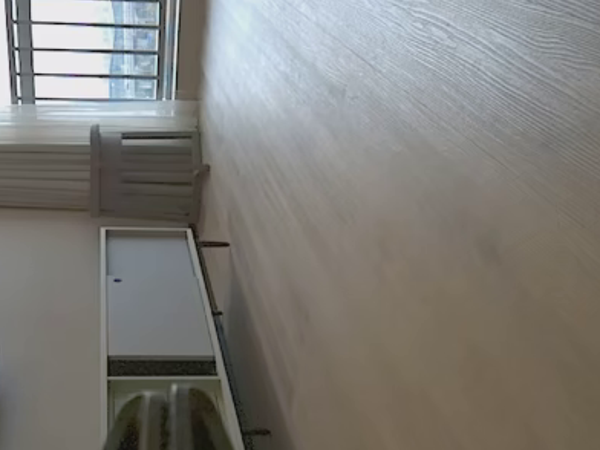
> Check whether the surface at (x=429, y=424) lies at a greater depth than the surface at (x=368, y=37). Write 1 for yes and 0 for no.
0
> Estimate depth: the surface at (x=357, y=63).
Estimated at 5.2 ft.
> More than 3 ft between the camera and the surface at (x=371, y=219)? Write 1 for yes and 0 for no.
1
> Please tell me the depth of the surface at (x=35, y=181) as seen from the camera.
12.1 ft.
> Camera distance of the surface at (x=123, y=98)?
Depth: 13.1 ft.
> how far away is the surface at (x=360, y=210) from the camera in this shot
Estimated at 5.1 ft.
